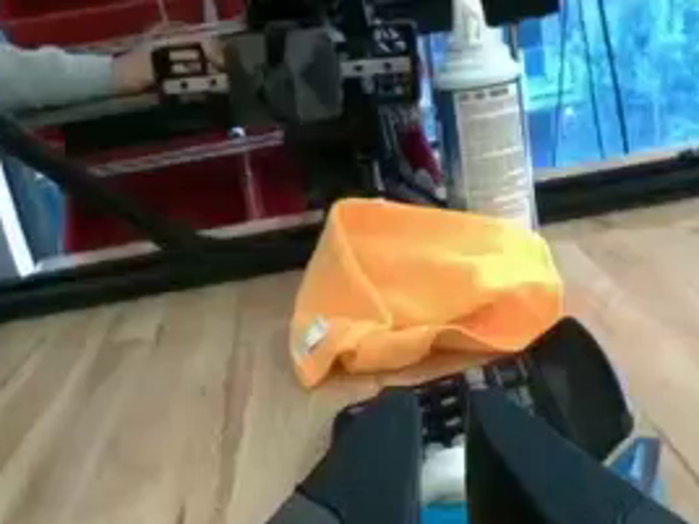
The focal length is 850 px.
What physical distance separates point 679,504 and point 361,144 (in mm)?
436

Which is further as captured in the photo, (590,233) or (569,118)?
(569,118)

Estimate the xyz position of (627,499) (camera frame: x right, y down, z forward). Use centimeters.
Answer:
(2.5, 2.1, 7.4)

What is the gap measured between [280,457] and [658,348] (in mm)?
238

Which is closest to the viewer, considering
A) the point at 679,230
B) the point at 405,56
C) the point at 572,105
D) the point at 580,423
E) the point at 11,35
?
the point at 580,423

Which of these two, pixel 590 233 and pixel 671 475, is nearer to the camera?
pixel 671 475

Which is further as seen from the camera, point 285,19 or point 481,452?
point 285,19

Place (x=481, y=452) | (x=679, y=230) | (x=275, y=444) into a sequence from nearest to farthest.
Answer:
(x=481, y=452) < (x=275, y=444) < (x=679, y=230)

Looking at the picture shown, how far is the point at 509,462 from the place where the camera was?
0.264ft

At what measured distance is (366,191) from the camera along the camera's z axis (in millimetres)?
751

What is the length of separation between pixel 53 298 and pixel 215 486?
0.388 m

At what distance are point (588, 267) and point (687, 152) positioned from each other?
0.254 m

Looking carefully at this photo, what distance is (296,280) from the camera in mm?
739

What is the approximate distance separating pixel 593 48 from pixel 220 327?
3.339 m

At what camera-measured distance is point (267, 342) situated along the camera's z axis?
62.5 cm

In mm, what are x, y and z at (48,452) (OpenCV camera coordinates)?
(-184, 117, 521)

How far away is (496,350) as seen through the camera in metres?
0.530

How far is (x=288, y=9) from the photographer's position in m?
0.593

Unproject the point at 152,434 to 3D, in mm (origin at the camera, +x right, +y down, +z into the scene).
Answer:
(-120, 105, 519)

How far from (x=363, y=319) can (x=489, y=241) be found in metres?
0.106

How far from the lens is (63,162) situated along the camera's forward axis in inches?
28.96

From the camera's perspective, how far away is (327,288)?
0.611 meters

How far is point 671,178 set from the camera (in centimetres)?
77.7
